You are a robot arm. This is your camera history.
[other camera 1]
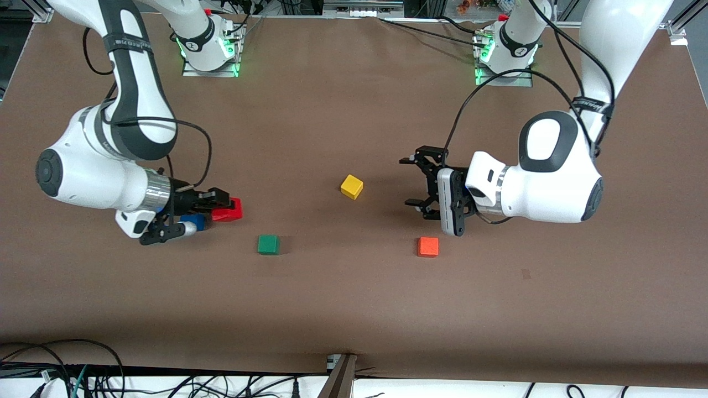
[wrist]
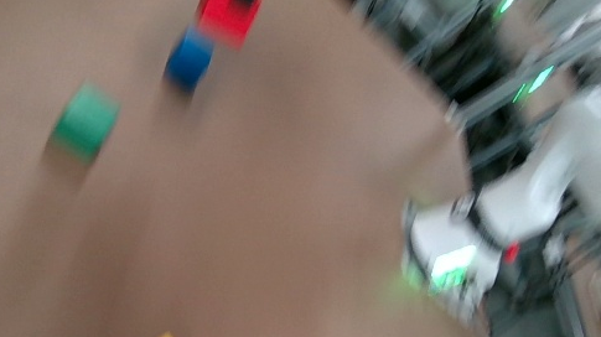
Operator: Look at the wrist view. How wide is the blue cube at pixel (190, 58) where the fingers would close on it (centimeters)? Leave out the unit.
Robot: 5.4
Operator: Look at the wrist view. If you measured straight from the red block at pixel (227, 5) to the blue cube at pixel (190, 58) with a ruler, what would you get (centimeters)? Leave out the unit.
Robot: 14.4
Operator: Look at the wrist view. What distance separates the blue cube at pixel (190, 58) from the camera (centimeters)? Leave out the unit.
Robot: 68.5
